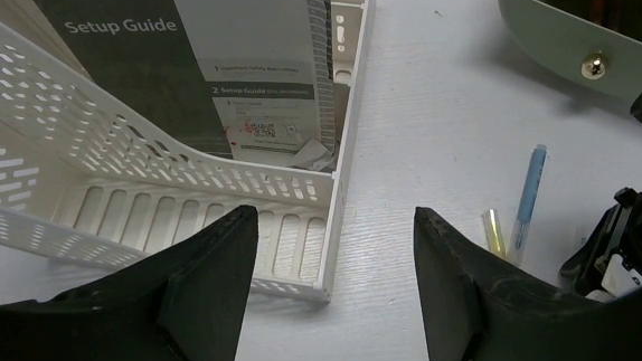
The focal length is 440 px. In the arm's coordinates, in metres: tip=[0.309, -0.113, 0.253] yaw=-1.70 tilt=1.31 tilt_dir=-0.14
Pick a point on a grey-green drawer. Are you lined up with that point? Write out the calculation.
Grey-green drawer: pixel (570, 17)
Spot straight below the gripper: (338, 305)
Error right in the image ≈ 0.195 m
Error up in the image ≈ 0.223 m
Image right, in the arm's axes = (cos(yaw), sin(yaw)) = (cos(-1.70), sin(-1.70)) = (-0.129, -0.992)
Image up, in the arm's axes = (-sin(yaw), cos(yaw)) = (0.992, -0.129)
Move = error right × image right + error up × image up = 0.195 × (-0.129, -0.992) + 0.223 × (0.992, -0.129) = (0.196, -0.222) m
New position = tip + move = (0.309, -0.113) + (0.196, -0.222) = (0.505, -0.335) m
Length of the move = √(0.196² + (-0.222)²) = 0.296 m
Lined up (within 0.02 m)? 0.296 ≥ 0.02, so no
